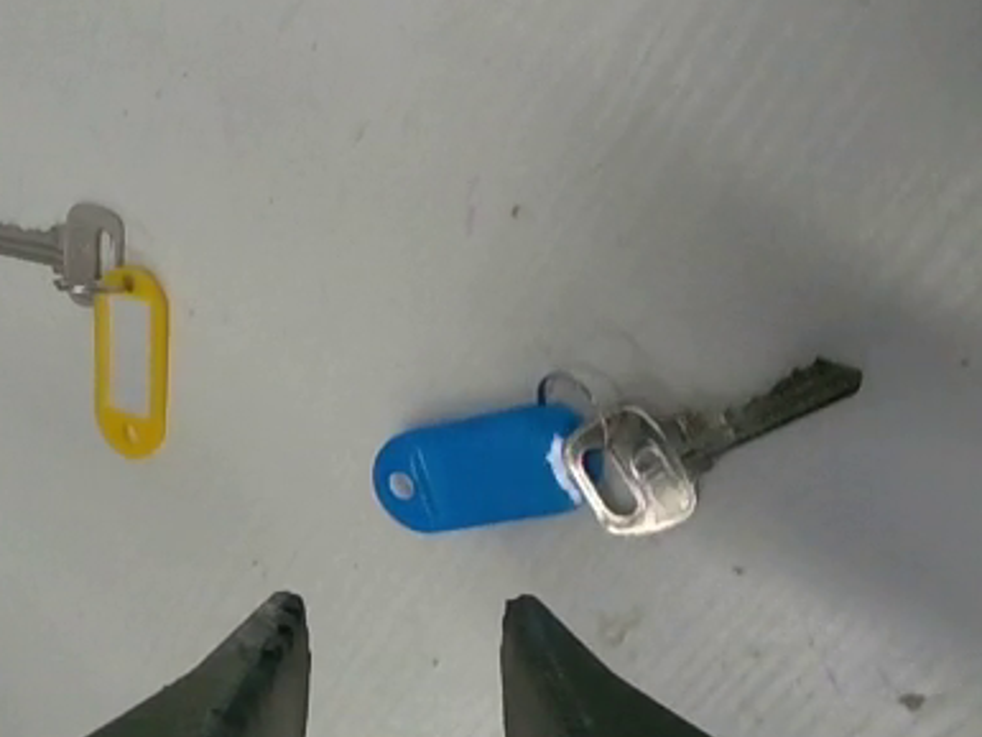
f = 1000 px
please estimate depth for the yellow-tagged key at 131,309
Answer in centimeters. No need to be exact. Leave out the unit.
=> 24
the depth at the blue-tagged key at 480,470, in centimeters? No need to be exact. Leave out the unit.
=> 20
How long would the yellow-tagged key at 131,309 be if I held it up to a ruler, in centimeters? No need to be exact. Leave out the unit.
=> 5
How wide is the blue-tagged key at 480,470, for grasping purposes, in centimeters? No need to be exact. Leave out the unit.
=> 2
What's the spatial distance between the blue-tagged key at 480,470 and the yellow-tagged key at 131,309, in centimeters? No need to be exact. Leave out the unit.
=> 10
